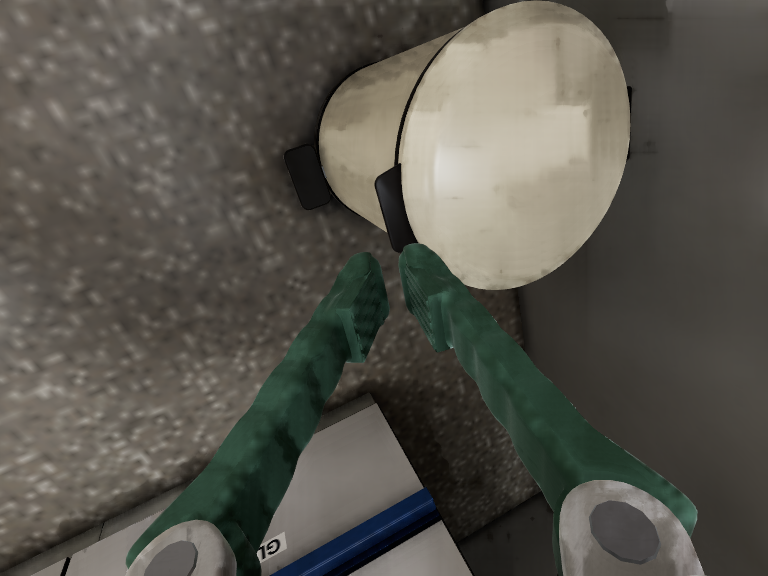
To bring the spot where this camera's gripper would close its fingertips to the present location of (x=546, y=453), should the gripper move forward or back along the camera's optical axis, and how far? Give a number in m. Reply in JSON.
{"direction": "back", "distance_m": 0.096}

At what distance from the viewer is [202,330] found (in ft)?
2.193

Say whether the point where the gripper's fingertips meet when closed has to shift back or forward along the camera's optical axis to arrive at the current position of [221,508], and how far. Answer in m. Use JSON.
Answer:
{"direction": "back", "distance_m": 0.095}

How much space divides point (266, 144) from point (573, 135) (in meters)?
0.445

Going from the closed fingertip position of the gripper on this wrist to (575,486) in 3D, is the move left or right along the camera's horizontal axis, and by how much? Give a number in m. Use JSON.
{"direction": "right", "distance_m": 0.031}

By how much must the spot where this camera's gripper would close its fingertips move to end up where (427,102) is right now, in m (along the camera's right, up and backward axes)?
(0.029, 0.139, -0.124)

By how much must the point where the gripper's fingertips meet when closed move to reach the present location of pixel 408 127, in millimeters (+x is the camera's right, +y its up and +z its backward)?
(15, 123, -131)

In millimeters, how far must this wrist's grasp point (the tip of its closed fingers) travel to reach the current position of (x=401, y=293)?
611

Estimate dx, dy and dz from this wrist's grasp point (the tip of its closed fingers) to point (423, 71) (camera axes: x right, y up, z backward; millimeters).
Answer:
(27, 170, -137)

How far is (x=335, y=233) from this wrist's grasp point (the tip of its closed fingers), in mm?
531

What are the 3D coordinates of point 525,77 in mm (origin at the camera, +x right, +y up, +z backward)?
(110, 163, -302)

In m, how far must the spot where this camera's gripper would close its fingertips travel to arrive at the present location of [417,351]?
0.697

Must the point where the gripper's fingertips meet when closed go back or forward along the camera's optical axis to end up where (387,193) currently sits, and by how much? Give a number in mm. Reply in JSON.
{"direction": "forward", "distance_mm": 146}

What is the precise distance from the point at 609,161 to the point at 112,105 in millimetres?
603

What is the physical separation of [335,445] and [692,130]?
66.4 cm

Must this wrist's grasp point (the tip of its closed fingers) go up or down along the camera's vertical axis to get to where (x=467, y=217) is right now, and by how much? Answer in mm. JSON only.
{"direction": "up", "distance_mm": 56}

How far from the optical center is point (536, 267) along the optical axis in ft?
1.266

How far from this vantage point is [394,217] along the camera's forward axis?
33.3 centimetres

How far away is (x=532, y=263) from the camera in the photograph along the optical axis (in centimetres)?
38.0

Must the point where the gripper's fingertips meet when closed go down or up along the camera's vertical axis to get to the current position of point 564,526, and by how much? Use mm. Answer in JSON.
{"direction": "down", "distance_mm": 42}
